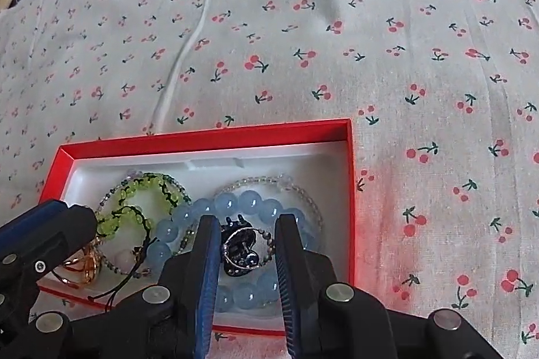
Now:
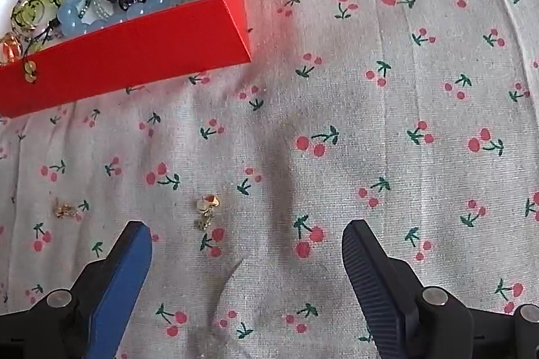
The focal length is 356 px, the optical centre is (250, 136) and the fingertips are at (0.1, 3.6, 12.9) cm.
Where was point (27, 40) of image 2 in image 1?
[111, 267]
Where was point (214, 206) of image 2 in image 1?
out of view
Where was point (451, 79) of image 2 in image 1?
out of view
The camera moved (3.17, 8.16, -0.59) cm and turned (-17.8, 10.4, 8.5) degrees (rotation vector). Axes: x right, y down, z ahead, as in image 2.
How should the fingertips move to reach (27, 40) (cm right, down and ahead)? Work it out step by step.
Match in image 1: (111, 267)
Lens distortion: too large to triangulate
Estimated depth: about 16.8 cm
Right of the camera: about -12.6 cm
Down from the camera: about -5.5 cm
From the fingertips = (right, down, depth) - fingertips = (-12.6, -5.5, 16.8) - (0.1, 3.6, 12.9) = (-12.7, -9.1, 3.9) cm
Would the fingertips close on that exact spot? no
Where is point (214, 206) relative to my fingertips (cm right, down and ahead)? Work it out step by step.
Match in image 1: out of view, so can't triangulate
Estimated depth: about 16.4 cm
Right of the camera = (x - centre x) * depth / focal length = (214 - 250) * 16.4 / 356 = -1.7 cm
Down from the camera = (y - centre y) * depth / focal length = (206 - 136) * 16.4 / 356 = 3.2 cm
From the fingertips = (right, down, depth) - fingertips = (-1.7, 3.2, 16.4) - (0.1, 3.6, 12.9) = (-1.8, -0.4, 3.5) cm
Would the fingertips close on that exact spot? no
